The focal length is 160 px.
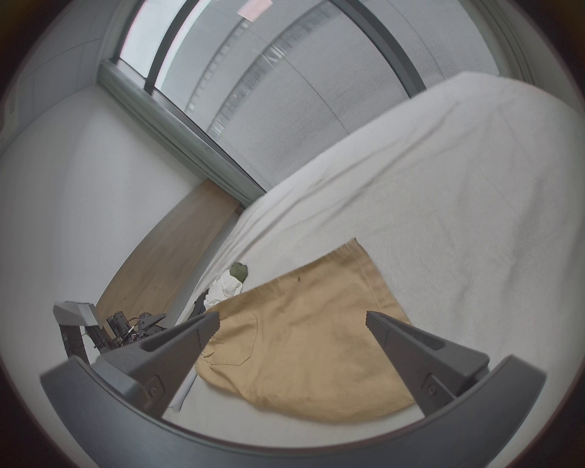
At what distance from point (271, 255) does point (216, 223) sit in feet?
3.039

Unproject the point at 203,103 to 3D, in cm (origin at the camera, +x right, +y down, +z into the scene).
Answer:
(-72.4, -107.5, 95.4)

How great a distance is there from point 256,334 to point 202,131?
5.105 ft

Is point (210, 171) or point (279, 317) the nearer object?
point (279, 317)

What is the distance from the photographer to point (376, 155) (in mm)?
421

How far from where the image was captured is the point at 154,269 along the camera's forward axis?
78.7 centimetres

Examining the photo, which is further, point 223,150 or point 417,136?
point 223,150

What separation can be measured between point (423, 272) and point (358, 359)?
0.132 m

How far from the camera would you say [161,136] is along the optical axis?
3.300 feet

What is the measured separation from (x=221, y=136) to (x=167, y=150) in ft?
1.794

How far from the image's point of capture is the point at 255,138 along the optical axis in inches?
44.33

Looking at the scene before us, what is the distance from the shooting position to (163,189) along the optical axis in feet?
3.407

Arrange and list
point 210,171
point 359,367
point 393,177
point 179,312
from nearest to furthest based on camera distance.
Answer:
point 359,367 → point 393,177 → point 179,312 → point 210,171

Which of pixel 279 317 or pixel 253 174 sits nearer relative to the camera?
pixel 279 317

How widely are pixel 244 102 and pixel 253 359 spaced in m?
1.415

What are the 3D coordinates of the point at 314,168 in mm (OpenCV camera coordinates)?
(119, -353, 800)

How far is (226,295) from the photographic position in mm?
471

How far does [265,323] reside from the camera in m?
0.296

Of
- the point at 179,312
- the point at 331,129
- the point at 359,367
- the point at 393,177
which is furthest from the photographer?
the point at 331,129

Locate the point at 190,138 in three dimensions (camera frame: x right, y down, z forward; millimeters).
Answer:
(-812, -770, 1006)

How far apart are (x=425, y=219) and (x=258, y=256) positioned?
1.620ft

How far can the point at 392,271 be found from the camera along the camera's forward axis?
0.639 ft

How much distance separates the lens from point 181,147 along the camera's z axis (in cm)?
105.6
